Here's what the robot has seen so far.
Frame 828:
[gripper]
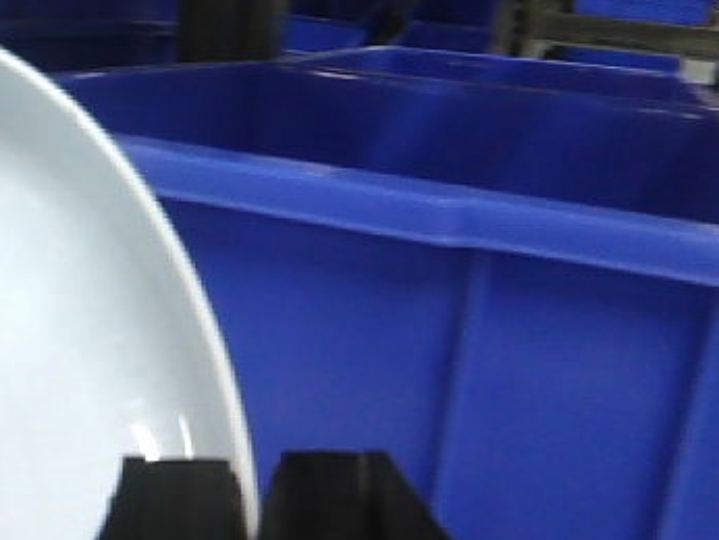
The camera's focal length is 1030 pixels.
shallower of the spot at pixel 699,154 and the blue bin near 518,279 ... the blue bin near 518,279
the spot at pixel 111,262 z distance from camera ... 0.15 m
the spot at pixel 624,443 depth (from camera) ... 0.33 m
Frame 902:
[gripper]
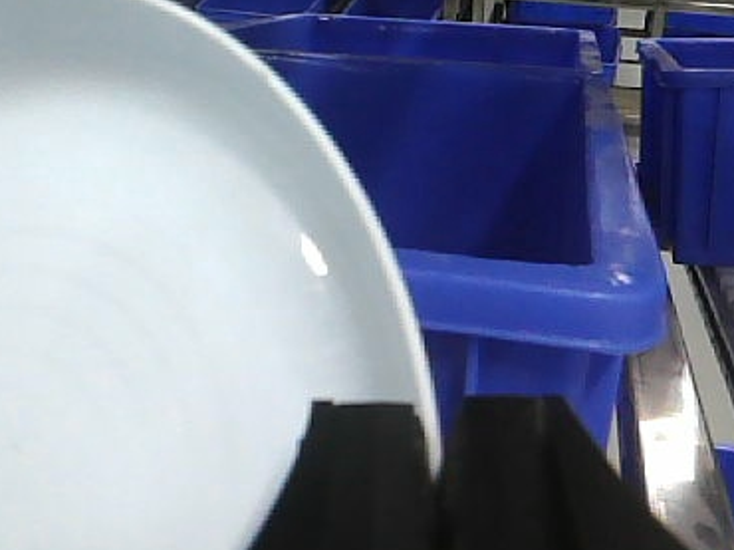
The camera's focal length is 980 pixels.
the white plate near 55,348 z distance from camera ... 0.16 m
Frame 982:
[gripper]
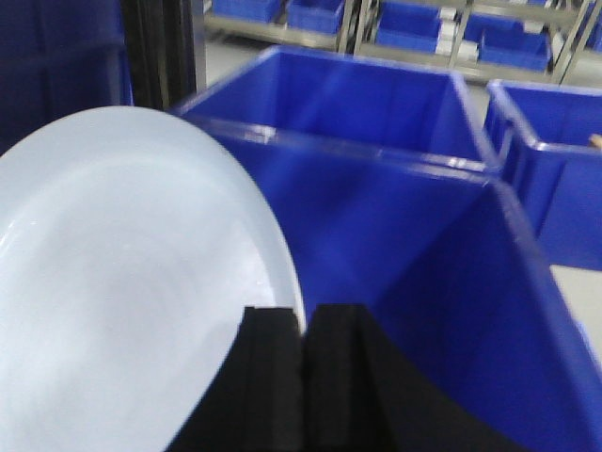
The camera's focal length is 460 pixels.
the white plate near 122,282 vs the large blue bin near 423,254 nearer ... the white plate
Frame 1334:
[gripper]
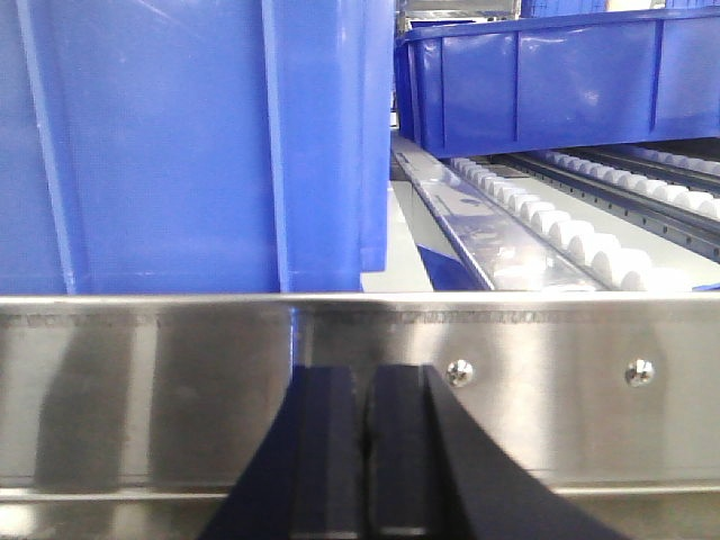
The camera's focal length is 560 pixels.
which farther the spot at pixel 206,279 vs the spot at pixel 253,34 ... the spot at pixel 206,279
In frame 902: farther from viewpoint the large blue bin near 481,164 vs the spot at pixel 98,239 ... the large blue bin near 481,164
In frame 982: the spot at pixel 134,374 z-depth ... 0.18 m
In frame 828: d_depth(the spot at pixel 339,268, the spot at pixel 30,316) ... 0.19 m
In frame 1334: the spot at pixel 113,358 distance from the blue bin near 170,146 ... 0.08 m
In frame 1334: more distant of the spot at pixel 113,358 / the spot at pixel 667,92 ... the spot at pixel 667,92
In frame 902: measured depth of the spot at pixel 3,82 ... 0.16 m
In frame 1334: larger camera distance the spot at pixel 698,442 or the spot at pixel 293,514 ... the spot at pixel 698,442
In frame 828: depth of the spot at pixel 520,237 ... 0.31 m
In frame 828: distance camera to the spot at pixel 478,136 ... 0.83 m
